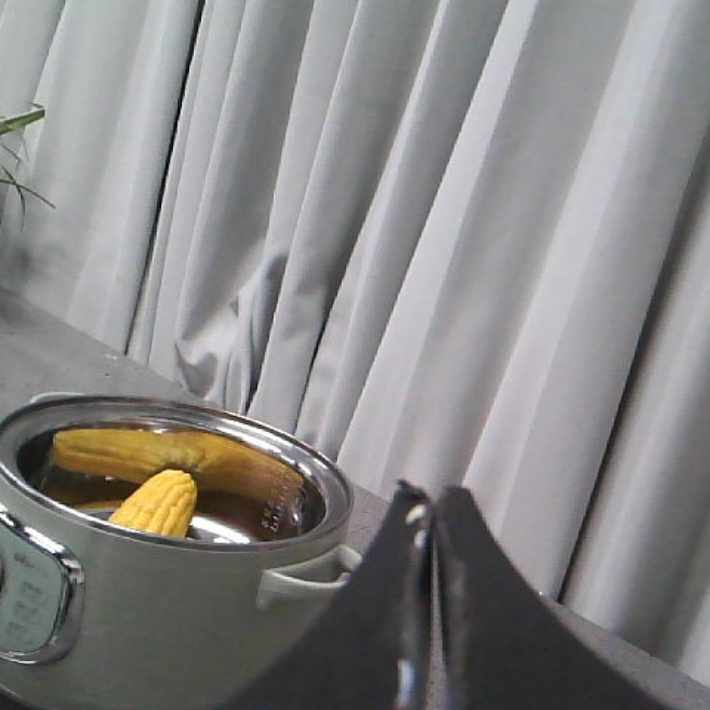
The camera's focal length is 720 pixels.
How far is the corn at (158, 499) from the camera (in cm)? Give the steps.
Actual span ≈ 4.5 cm
Opposite edges: (132, 494), (195, 507)
Span in pixels = √((195 - 132)² + (507 - 494)²) = 64 px
Depth = focal length · actual span / span in pixels = 720 · 4.5 / 64 = 50.6 cm
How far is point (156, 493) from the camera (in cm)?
53.2
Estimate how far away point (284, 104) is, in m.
1.077
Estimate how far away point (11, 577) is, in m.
0.392
